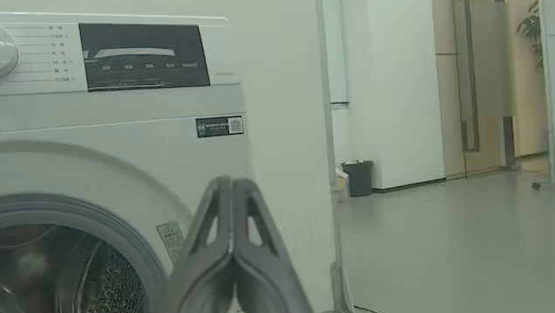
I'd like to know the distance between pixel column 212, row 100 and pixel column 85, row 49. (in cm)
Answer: 13.9
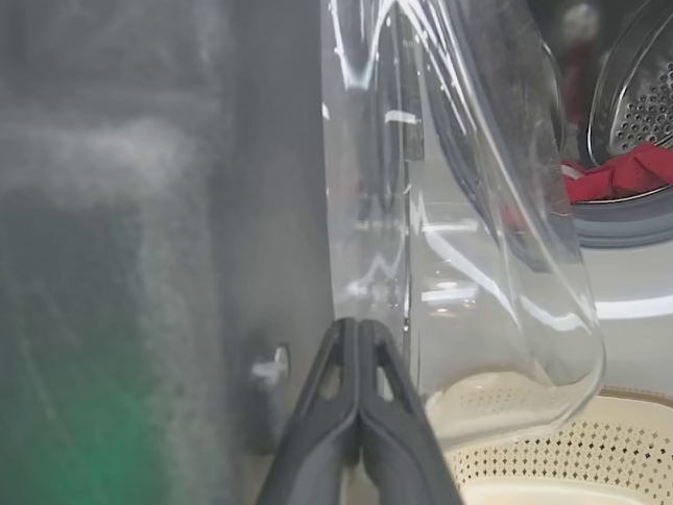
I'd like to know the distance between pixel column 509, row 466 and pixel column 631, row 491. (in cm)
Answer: 12.6
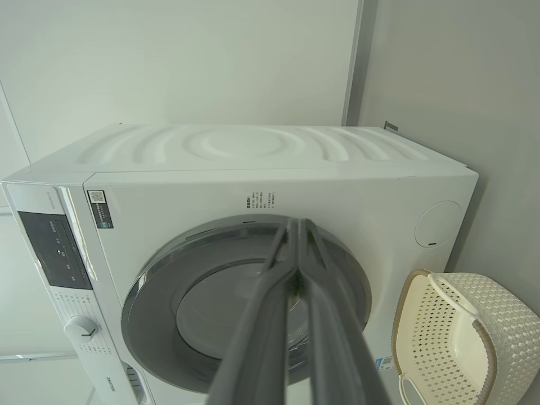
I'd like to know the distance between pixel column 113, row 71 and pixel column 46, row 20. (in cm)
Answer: 20.0
